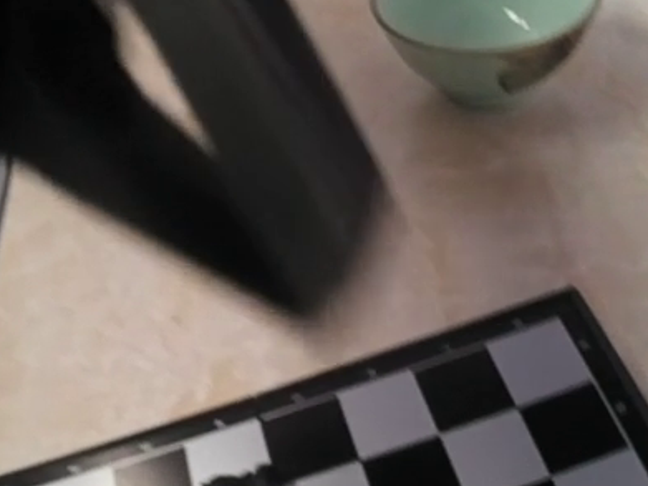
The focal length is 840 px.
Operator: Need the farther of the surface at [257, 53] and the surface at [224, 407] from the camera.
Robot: The surface at [224, 407].
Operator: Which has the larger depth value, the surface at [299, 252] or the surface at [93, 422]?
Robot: The surface at [93, 422].
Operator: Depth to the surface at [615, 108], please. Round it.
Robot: About 44 centimetres.
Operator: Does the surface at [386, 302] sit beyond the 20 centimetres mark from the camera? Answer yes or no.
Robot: Yes.
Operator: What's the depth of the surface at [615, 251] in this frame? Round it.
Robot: About 38 centimetres.
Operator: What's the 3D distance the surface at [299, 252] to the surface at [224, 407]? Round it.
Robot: About 27 centimetres.
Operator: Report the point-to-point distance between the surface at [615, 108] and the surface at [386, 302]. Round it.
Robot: About 17 centimetres.
